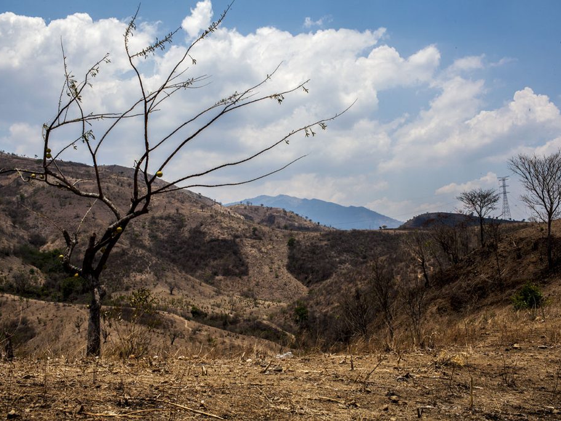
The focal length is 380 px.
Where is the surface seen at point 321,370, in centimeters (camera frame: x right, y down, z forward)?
(47, 184, 436)

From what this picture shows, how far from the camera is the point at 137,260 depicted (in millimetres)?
55135

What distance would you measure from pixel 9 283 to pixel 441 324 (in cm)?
3960

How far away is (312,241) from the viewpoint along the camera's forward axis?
246 feet

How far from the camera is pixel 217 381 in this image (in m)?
3.63

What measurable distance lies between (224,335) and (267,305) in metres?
23.0

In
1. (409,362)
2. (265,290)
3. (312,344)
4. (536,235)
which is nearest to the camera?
(409,362)

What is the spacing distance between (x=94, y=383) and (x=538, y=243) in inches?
1243

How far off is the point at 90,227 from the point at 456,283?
53.8 meters

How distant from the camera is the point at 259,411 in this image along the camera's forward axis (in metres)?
2.87

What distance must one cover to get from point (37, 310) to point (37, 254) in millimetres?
25416

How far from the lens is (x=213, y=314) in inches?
1647

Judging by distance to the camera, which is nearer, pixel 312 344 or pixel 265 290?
pixel 312 344

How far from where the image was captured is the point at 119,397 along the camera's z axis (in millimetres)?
2918

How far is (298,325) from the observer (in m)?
36.4

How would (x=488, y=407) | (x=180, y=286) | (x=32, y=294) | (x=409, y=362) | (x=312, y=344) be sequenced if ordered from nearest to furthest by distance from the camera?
(x=488, y=407) → (x=409, y=362) → (x=312, y=344) → (x=32, y=294) → (x=180, y=286)

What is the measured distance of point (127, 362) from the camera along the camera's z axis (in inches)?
167

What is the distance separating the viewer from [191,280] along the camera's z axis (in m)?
58.0

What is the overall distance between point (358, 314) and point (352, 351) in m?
21.9

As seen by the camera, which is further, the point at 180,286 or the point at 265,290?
the point at 265,290

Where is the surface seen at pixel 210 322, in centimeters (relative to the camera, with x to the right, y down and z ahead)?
(-687, 1102, 3743)

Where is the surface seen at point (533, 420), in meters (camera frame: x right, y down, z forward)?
(1.93, 1.60, 2.89)

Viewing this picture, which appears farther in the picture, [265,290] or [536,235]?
[265,290]
